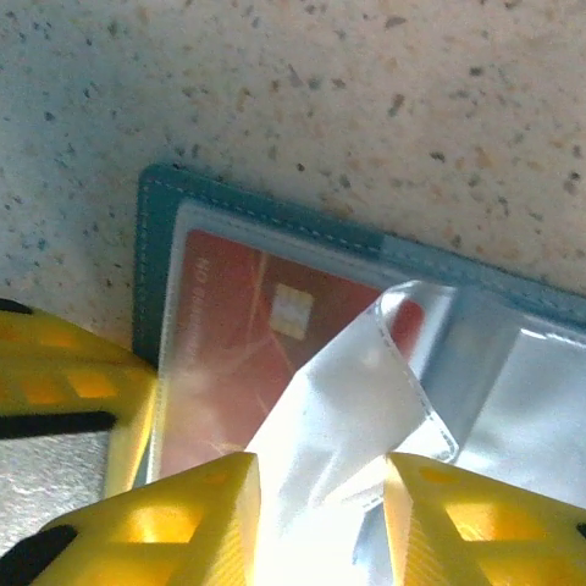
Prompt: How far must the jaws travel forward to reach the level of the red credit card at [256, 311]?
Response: About 2.7 centimeters, forward only.

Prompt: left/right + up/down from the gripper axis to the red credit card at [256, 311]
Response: Move the gripper 1.4 centimeters left and 2.1 centimeters up.

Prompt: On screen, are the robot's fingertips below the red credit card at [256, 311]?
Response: Yes.

